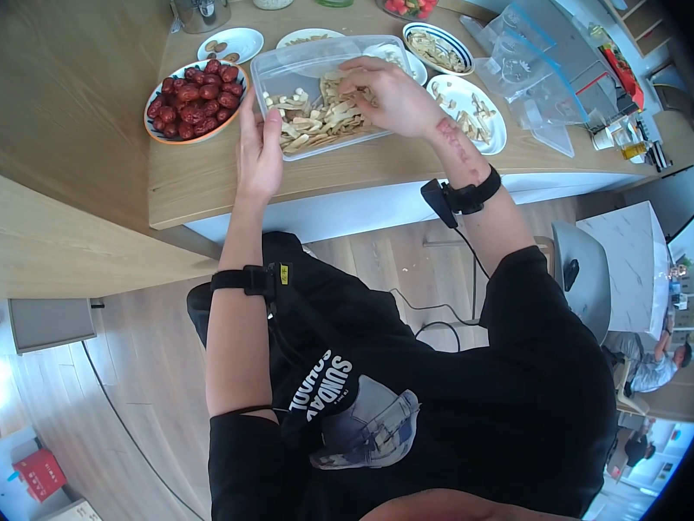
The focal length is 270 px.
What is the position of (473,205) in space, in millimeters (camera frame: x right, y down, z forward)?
(157, -65, 299)

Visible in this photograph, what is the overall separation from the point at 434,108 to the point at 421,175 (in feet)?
0.526

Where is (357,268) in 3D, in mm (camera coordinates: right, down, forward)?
(48, 38, 1248)

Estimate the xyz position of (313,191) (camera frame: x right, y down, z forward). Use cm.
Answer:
(-4.9, -10.3, 39.2)

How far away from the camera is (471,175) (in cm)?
28.4

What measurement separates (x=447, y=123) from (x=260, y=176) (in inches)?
9.06

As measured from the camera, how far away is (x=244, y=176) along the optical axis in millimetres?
305

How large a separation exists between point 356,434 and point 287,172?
36.8 centimetres

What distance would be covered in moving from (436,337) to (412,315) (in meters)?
0.159

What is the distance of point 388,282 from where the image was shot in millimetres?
1269

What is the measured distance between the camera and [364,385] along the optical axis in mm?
337

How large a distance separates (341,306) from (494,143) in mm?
434

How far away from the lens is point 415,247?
130.6cm

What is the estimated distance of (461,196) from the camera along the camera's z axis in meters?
0.305

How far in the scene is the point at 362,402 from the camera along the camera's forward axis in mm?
329

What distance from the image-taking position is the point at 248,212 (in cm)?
30.2

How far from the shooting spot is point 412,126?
27.5 cm
